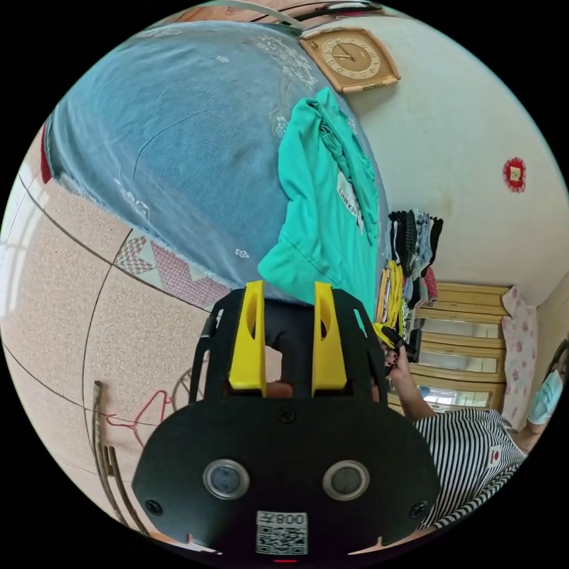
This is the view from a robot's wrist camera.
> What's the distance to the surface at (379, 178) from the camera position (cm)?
Close to 95.8 centimetres.
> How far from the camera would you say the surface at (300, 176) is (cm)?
Looks like 23.1 centimetres.
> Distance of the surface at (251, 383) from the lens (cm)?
6.1 centimetres.
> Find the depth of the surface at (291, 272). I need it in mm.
Estimated at 278 millimetres.
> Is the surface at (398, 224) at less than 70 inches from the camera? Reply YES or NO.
YES
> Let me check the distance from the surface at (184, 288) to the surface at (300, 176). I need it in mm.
Just about 738 millimetres.
